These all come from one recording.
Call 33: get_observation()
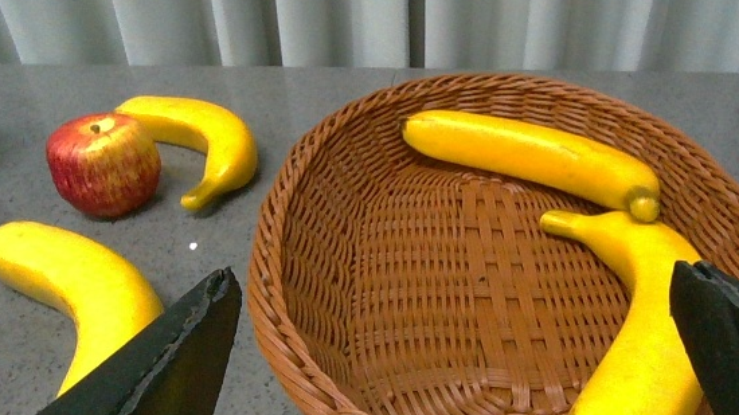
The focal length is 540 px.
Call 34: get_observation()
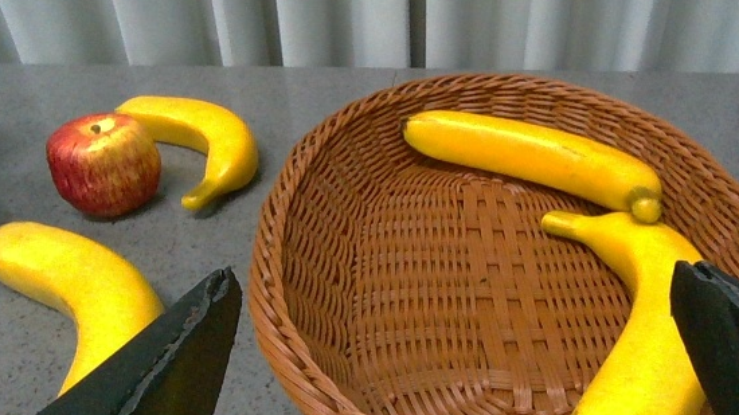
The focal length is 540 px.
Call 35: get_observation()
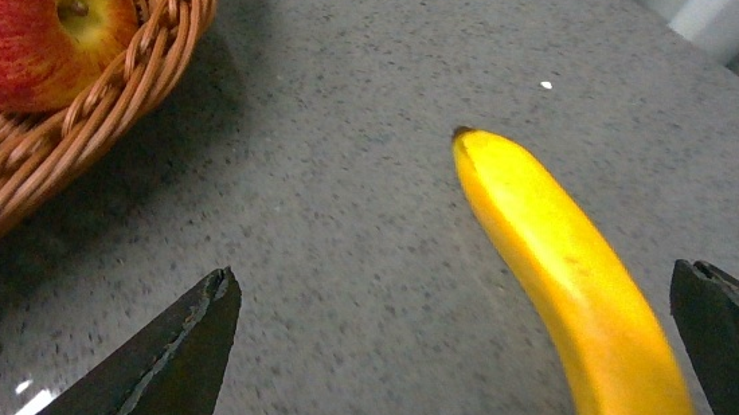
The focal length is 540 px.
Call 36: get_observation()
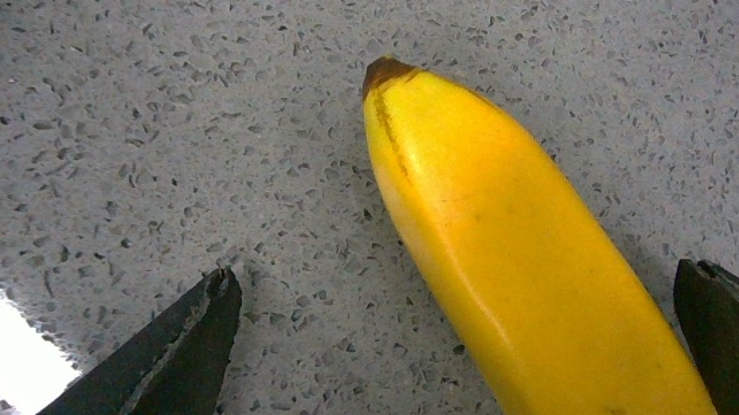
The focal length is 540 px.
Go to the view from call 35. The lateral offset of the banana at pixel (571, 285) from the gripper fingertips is 2.3 in right.
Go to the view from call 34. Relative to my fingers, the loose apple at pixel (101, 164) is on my left.
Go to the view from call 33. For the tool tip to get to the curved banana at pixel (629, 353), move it 3.6 in right, 4.5 in down and 3.1 in forward.
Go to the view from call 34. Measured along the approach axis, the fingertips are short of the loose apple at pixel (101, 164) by 9.2 in.
